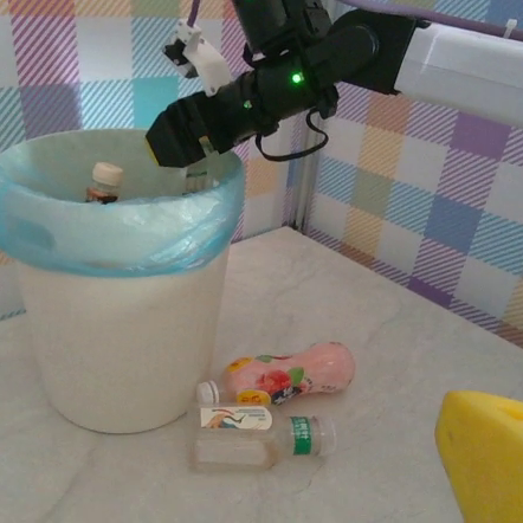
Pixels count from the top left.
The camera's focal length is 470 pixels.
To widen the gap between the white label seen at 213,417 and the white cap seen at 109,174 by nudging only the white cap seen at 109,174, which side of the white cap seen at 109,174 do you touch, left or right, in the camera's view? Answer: right
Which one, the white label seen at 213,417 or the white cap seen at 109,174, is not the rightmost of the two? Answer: the white cap
